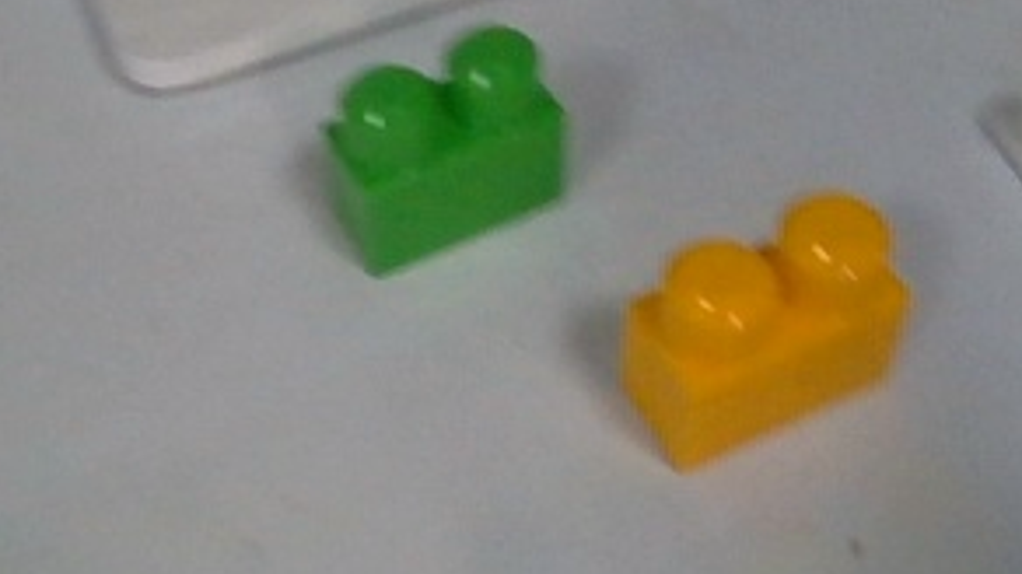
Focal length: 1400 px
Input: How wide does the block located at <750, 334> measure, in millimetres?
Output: roughly 75 mm
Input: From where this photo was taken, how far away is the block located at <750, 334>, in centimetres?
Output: 34.2 cm from the camera.
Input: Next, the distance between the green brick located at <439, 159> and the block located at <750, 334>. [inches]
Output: ~4.2 in
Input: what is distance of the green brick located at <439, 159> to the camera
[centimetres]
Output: About 40.5 cm.
